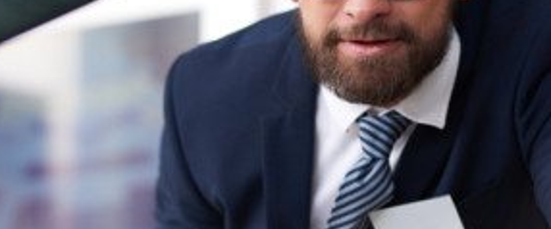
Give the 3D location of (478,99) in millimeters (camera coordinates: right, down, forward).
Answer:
(367, -27, 2030)

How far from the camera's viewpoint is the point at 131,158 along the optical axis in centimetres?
597

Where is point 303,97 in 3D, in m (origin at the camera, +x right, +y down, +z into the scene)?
(0.05, -0.03, 2.13)

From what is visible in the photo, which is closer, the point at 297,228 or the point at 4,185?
the point at 297,228

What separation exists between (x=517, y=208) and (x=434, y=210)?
0.16 metres

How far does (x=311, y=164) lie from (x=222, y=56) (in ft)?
1.04

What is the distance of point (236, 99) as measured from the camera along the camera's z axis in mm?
2178

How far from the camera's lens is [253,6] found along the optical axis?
5.06m

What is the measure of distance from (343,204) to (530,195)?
0.34 meters

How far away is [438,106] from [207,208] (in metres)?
0.49

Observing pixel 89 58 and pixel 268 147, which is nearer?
pixel 268 147

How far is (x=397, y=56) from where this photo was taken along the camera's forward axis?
2116 millimetres

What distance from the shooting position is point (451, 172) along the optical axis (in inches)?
79.3

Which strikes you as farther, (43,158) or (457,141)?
(43,158)

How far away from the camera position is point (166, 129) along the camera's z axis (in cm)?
223

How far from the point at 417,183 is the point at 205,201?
42 cm

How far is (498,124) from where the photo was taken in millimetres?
2007

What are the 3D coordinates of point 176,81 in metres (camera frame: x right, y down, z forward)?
(-0.19, -0.06, 2.24)

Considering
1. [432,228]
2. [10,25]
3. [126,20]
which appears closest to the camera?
[10,25]

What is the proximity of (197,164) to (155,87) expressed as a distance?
3.72 metres

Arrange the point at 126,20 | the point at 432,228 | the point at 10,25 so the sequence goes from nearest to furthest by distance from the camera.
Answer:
the point at 10,25 < the point at 432,228 < the point at 126,20

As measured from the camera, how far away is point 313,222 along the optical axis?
2094mm

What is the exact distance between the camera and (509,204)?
2036 mm
